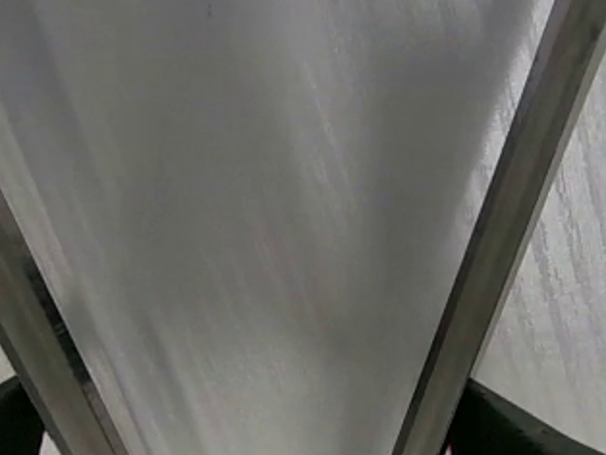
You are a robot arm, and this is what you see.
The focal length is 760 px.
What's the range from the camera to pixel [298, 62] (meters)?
Roughly 0.133 m.
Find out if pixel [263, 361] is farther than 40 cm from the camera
No
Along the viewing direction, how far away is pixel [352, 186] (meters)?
It's roughly 0.141 m from the lens.
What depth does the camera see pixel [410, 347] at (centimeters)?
It's 15.3 cm away.
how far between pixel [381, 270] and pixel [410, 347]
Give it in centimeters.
approx 1.8 cm
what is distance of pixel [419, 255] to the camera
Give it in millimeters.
146 mm from the camera.
